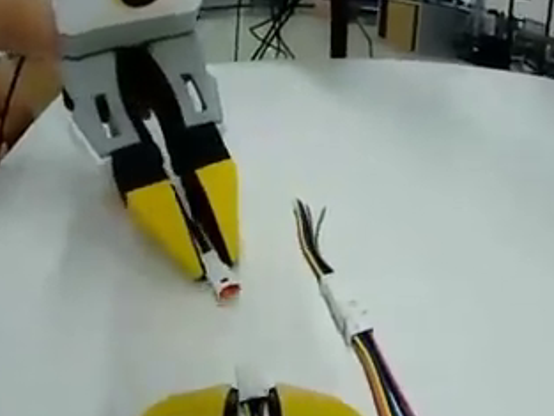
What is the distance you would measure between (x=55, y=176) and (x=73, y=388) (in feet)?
0.645

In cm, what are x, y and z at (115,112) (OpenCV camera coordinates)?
(-7.9, -4.8, 16.8)

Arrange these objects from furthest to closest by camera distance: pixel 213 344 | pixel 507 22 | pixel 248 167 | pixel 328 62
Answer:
1. pixel 507 22
2. pixel 328 62
3. pixel 248 167
4. pixel 213 344

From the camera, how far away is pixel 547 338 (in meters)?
0.137

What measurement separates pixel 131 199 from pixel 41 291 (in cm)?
7.3

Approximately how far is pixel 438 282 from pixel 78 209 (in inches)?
8.64

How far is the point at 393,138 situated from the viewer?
312mm

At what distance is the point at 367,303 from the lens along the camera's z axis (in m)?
0.161

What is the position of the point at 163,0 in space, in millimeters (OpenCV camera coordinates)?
(-53, -102, 155)

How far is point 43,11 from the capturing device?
0.181 metres

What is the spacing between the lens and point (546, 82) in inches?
24.82

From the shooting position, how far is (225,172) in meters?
0.178

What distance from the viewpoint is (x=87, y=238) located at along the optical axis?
196 millimetres

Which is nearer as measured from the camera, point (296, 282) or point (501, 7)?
point (296, 282)

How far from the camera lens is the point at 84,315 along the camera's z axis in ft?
0.492

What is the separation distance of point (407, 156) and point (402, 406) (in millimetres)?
211

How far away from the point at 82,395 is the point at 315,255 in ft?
0.415

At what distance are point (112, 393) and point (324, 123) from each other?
0.932 feet

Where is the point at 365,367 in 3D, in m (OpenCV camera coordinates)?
(0.036, 0.062, 0.133)

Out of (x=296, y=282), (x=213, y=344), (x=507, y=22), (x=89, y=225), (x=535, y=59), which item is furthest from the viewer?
(x=507, y=22)

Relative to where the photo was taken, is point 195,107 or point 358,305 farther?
point 195,107

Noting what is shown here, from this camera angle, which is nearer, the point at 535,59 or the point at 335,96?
the point at 335,96

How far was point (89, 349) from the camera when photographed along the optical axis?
13.5 centimetres
